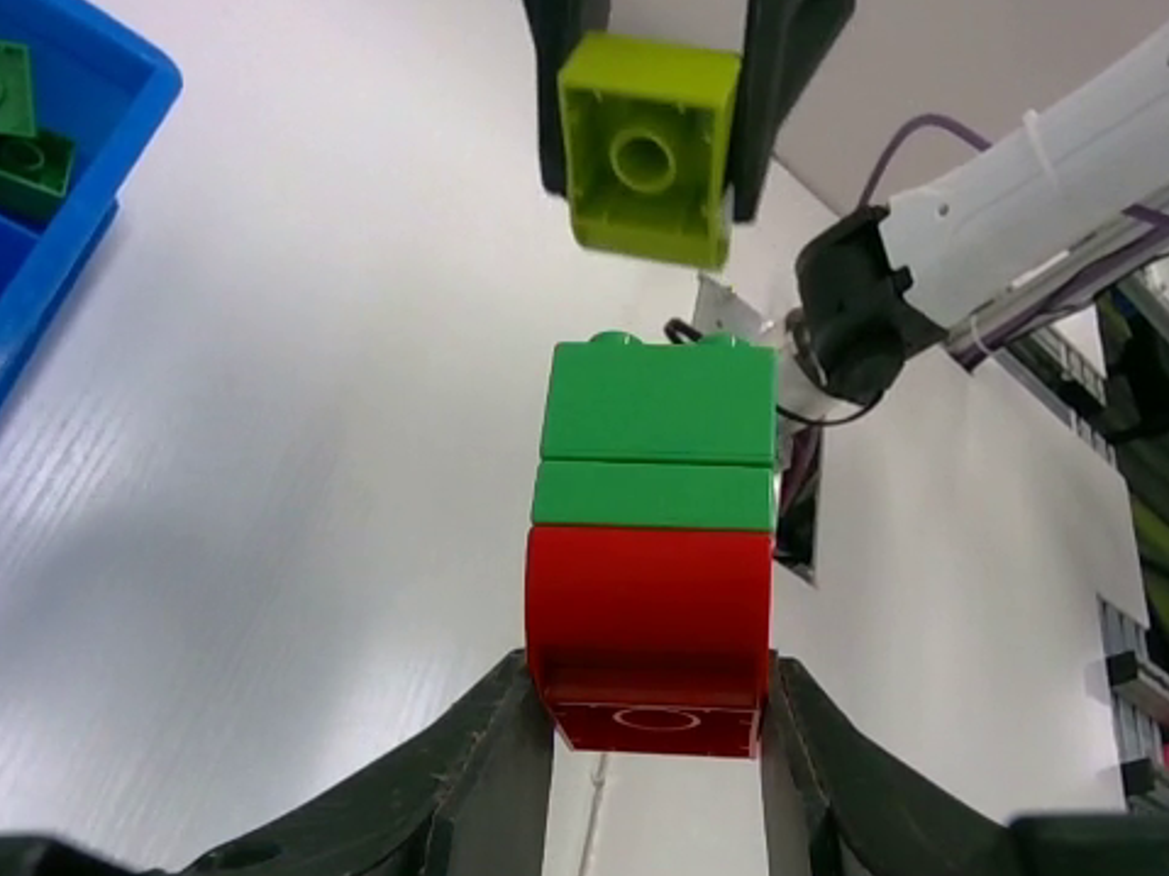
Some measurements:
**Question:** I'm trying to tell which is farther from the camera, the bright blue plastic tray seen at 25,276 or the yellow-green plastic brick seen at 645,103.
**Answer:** The bright blue plastic tray

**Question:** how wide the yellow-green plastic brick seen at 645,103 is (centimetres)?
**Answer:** ~3.1 cm

